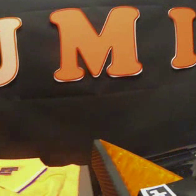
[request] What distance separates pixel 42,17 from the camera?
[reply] 76.2 cm
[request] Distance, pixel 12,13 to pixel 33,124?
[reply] 57.8 cm
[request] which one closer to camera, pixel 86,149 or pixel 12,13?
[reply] Pixel 12,13
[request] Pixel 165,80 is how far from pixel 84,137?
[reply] 47.8 cm
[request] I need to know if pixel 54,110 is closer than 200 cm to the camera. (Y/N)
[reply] Y
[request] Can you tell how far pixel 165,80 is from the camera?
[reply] 92.9 cm
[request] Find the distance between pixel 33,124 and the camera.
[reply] 88.6 cm
